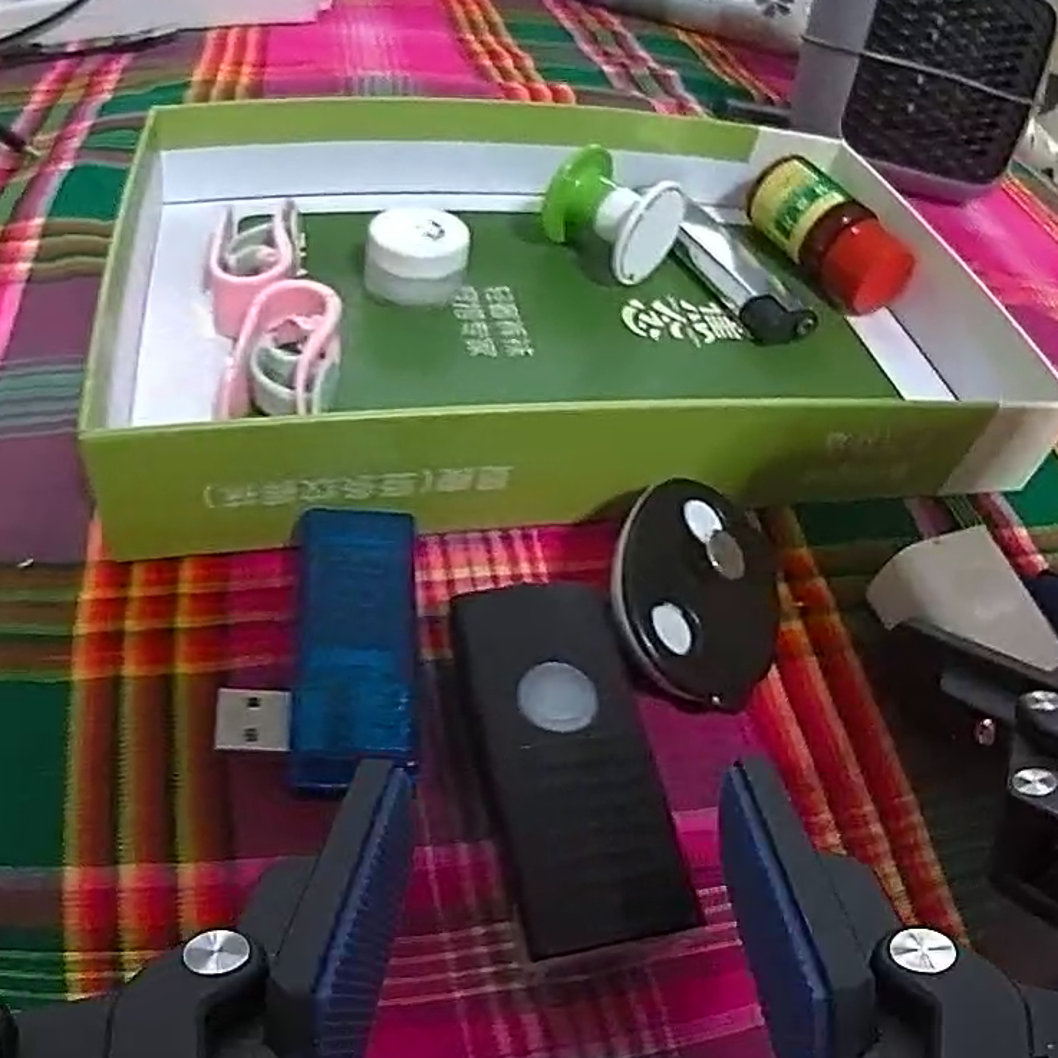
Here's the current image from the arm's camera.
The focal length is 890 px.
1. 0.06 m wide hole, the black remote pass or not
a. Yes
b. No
a
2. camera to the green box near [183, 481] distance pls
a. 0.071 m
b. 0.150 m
b
